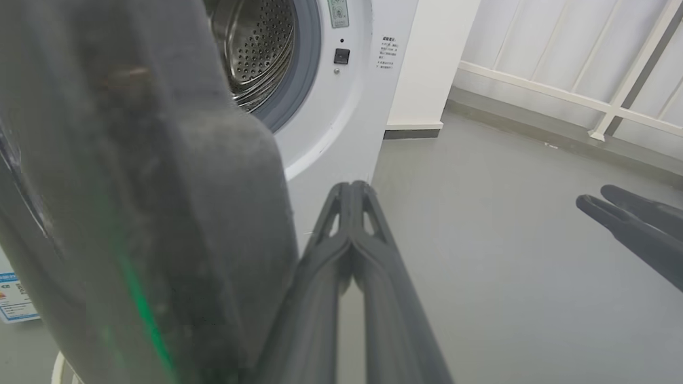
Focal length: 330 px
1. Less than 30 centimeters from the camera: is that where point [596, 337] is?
No.
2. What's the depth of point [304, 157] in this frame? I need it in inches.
22.2 inches.
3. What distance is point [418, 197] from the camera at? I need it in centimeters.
107.3 centimeters.
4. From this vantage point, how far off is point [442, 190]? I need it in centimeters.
112.6 centimeters.
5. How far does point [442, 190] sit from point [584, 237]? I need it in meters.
0.479 meters.
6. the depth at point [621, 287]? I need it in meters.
0.867 meters.
